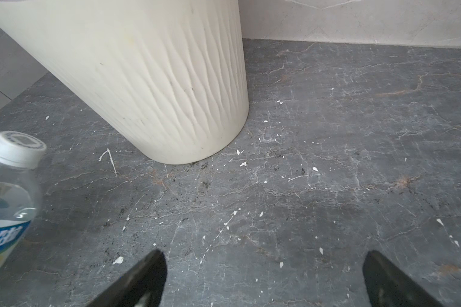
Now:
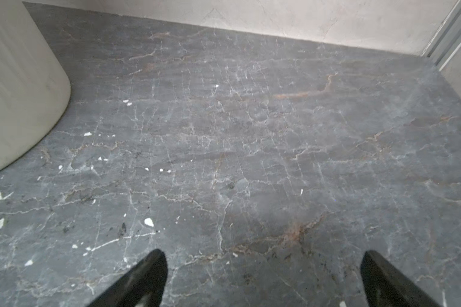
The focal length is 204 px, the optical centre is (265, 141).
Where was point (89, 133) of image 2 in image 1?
[266, 120]
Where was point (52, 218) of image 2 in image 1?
[267, 163]
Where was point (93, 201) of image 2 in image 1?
[283, 156]
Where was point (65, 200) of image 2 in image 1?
[269, 155]
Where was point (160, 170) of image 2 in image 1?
[312, 142]
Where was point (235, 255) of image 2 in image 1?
[368, 189]
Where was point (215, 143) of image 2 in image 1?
[341, 128]
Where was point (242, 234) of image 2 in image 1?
[370, 179]
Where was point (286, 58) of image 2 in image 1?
[381, 64]
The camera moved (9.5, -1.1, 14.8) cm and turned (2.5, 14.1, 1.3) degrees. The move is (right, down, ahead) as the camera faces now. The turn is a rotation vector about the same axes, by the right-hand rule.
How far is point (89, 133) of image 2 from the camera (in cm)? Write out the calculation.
Same point in image 1: (266, 120)
Lens distortion: small
Corrected for the turn = (266, 120) rotated by (-2.5, -14.1, -1.3) degrees = (215, 129)
Shift in x = 215 - 89 = 126 px
Pixels from centre = 215 - 265 = -50 px
Depth = (focal length * move right - pixels from centre * move ahead) / shift = (204 * 9.5 - (-50) * 14.8) / 126 = (1938 - (-740)) / 126 = 2678 / 126 = 21.3 cm
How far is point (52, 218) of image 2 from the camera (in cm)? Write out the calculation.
Same point in image 1: (267, 163)
Lens distortion: small, but non-square pixels can throw off triangulation
Depth by eye: about 16.1 cm
